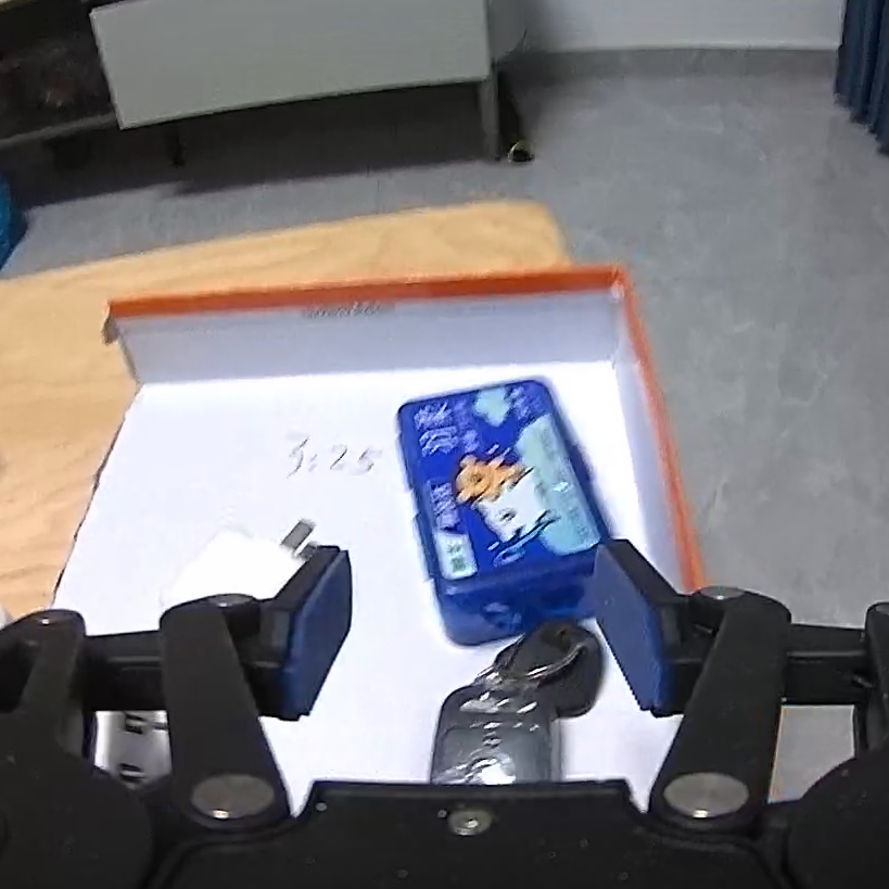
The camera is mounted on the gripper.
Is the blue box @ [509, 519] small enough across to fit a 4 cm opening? no
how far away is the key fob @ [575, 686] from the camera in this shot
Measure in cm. That's 23.4 cm.
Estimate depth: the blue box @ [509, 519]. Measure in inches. I'd say 10.0 in.
